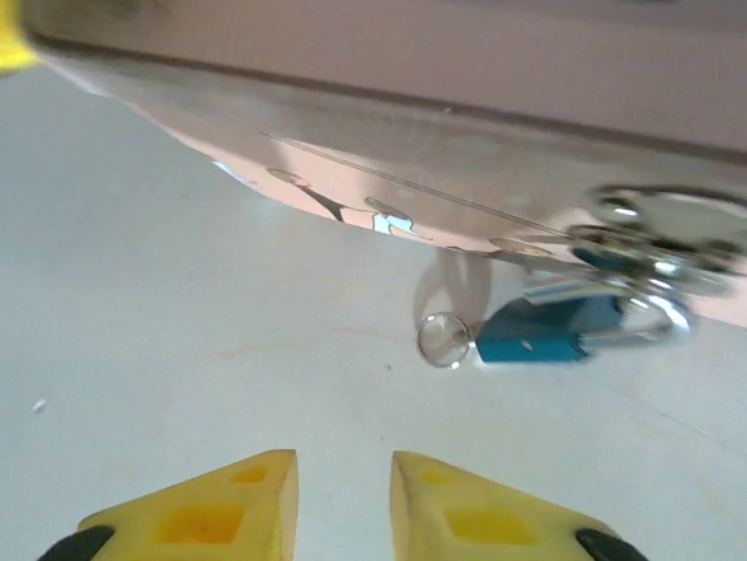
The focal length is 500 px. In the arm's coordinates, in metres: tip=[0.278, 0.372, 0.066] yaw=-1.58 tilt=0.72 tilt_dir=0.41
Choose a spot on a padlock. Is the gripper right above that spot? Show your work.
Padlock: pixel (544, 333)
Going straight down, the gripper lands at: (404, 446)
Gap right in the image ≈ 0.037 m
Gap up in the image ≈ 0.028 m
Image right, in the arm's axes = (cos(yaw), sin(yaw)) = (cos(-1.58), sin(-1.58)) = (-0.009, -1.000)
Image up, in the arm's axes = (-sin(yaw), cos(yaw)) = (1.000, -0.009)
Move = gap right × image right + gap up × image up = 0.037 × (-0.009, -1.000) + 0.028 × (1.000, -0.009) = (0.028, -0.037) m
New position = tip + move = (0.278, 0.372) + (0.028, -0.037) = (0.306, 0.335) m
Length of the move = √(0.028² + (-0.037)²) = 0.046 m
Lined up (within 0.02 m)? 0.046 ≥ 0.02, so no
